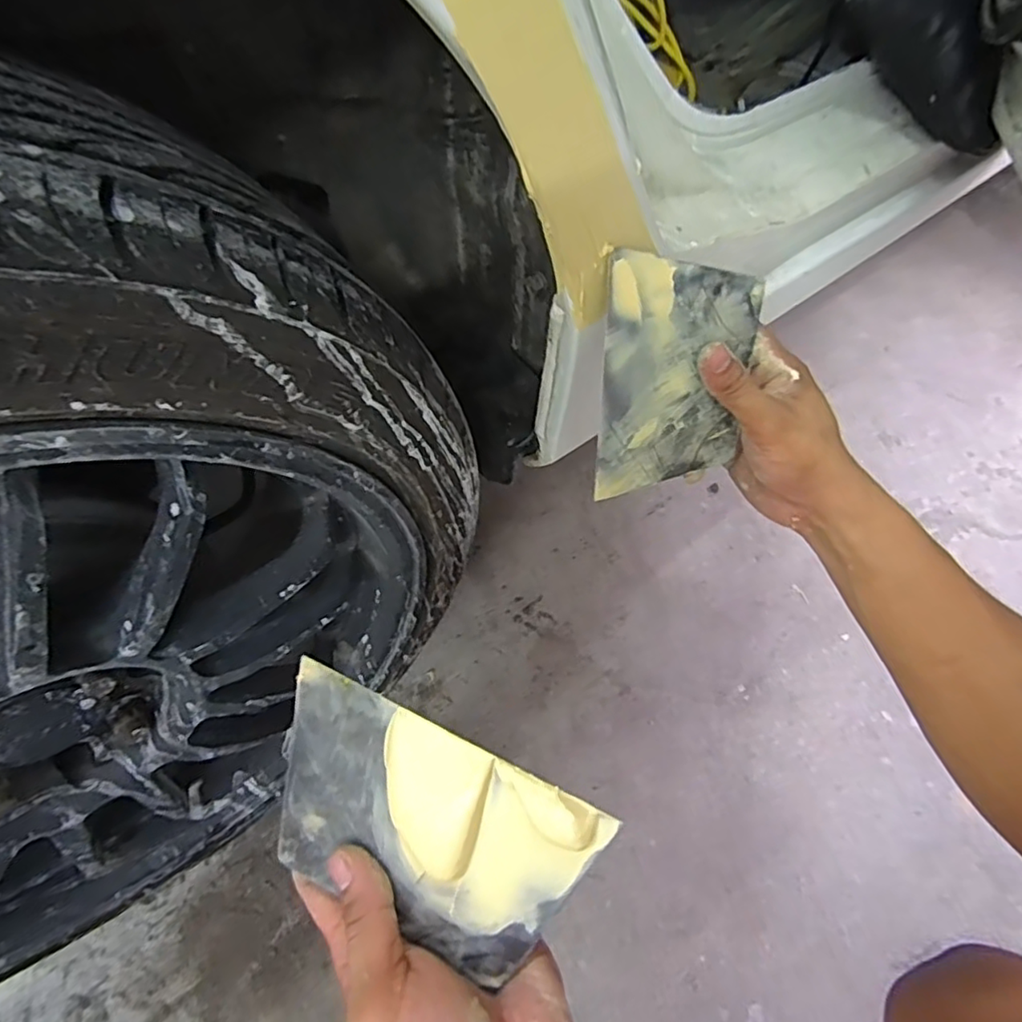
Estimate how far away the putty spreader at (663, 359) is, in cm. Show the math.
Endpoints: (626, 248), (608, 499)
Actual size ≈ 15.1 cm
Size in pixels = √((626 - 608)² + (499 - 248)²) = 252 px
Focal length ≈ 610 px
Distance = focal length · actual size / size in pixels = 610 · 15.1 / 252 = 36.6 cm
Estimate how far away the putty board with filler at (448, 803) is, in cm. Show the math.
Endpoints: (298, 664), (617, 833)
Actual size ≈ 15.2 cm
Size in pixels = √((617 - 298)² + (833 - 664)²) = 361 px
Distance = focal length · actual size / size in pixels = 610 · 15.2 / 361 = 25.7 cm
